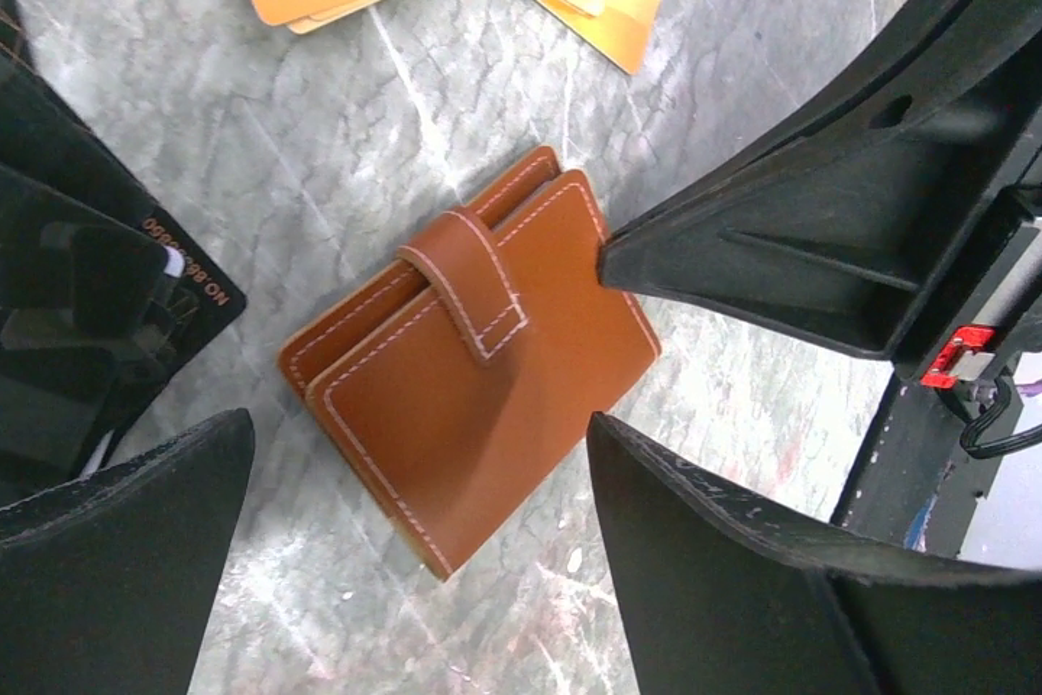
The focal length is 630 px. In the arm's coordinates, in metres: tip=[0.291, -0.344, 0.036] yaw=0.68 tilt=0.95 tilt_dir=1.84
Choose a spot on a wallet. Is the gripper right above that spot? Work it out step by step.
Wallet: pixel (453, 372)
Where the gripper would land: (403, 420)
Error right in the picture ≈ 0.014 m
Error up in the picture ≈ 0.011 m
Picture right, in the arm's axes = (cos(yaw), sin(yaw)) = (cos(0.68), sin(0.68)) = (0.778, 0.629)
Picture up, in the arm's axes = (-sin(yaw), cos(yaw)) = (-0.629, 0.778)
Move = error right × picture right + error up × picture up = 0.014 × (0.778, 0.629) + 0.011 × (-0.629, 0.778) = (0.004, 0.017) m
Target = tip + move = (0.291, -0.344) + (0.004, 0.017) = (0.295, -0.327) m
Length of the move = √(0.004² + 0.017²) = 0.017 m
Lined up (within 0.02 m)? 0.017 < 0.02, so yes
